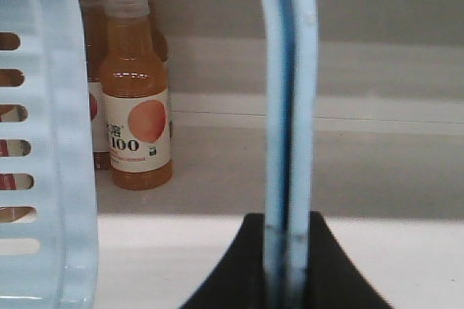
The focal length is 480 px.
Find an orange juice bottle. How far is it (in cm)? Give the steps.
Pixel: (135, 97)
Edges: (103, 93), (166, 88)
Apparent span = √((166 − 103)² + (93 − 88)²) = 63 px
Physical span ≈ 6.3 cm
Distance from the camera = focal length × physical span ÷ apparent span = 480 × 6.3 ÷ 63 = 48.0 cm
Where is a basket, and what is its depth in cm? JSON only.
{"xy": [42, 165], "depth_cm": 24.8}
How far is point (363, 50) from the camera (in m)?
0.626
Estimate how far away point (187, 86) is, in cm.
65.7
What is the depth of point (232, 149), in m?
0.619
